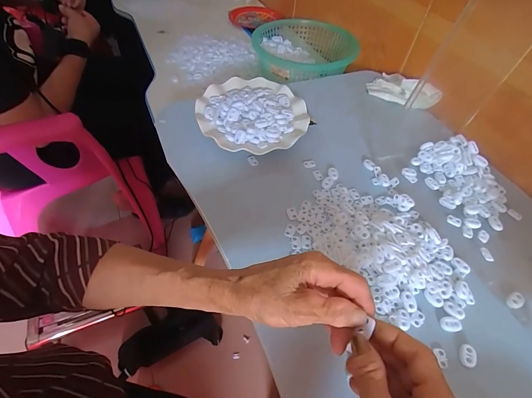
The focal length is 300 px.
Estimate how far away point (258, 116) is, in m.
0.491
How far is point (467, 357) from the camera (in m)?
0.304
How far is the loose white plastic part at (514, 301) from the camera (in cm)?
34.7
